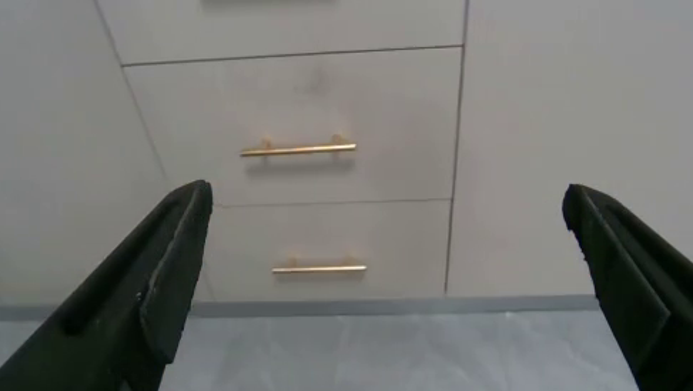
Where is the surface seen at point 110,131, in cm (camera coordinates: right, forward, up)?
(-31.6, 63.4, 8.5)

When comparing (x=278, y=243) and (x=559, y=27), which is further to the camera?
(x=278, y=243)

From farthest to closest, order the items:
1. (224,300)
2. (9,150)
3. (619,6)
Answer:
(224,300)
(9,150)
(619,6)

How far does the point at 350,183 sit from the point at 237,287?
1.070 ft

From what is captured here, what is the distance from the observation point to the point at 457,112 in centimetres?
59.8

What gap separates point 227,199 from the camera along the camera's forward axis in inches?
27.81

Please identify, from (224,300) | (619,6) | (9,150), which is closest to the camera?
(619,6)

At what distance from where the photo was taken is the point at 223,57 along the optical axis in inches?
22.05

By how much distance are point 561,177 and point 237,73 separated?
464 millimetres

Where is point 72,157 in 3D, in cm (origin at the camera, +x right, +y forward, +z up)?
(-38.5, 66.4, 5.3)

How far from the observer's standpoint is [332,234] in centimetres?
74.8

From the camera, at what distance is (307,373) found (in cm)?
81.2

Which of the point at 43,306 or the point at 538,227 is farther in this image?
the point at 43,306

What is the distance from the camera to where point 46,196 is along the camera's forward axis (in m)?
0.717

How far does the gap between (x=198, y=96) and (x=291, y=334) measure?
0.480 m

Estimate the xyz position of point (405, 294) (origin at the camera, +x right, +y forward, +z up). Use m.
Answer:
(0.107, 0.847, -0.181)

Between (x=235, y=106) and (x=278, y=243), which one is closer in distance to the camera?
(x=235, y=106)

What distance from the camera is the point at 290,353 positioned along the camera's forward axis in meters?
0.844

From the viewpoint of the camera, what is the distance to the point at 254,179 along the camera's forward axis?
680 mm

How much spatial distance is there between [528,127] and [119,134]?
0.544 m

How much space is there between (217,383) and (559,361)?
59.2cm

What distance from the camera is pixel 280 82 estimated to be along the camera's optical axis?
0.578 m

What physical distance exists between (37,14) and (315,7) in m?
0.312
